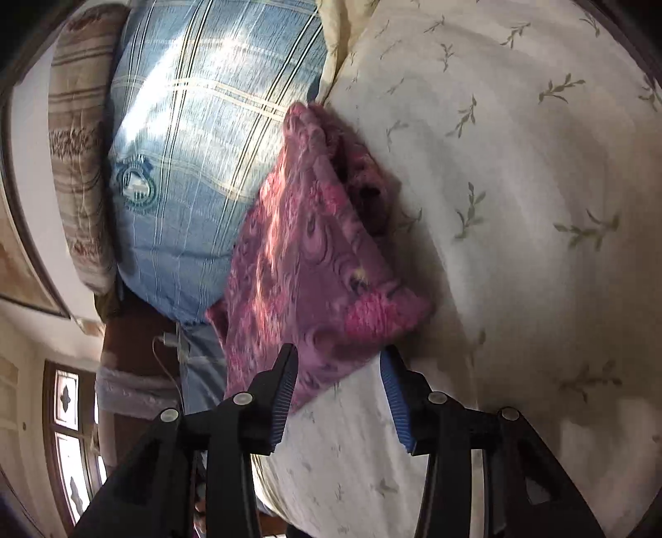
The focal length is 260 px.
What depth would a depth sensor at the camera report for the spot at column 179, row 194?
It's 397 millimeters away.
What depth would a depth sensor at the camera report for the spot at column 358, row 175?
It's 148 millimeters away.
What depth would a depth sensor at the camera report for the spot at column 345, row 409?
It's 151 millimeters away.
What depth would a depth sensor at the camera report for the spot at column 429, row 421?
It's 70 millimeters away.
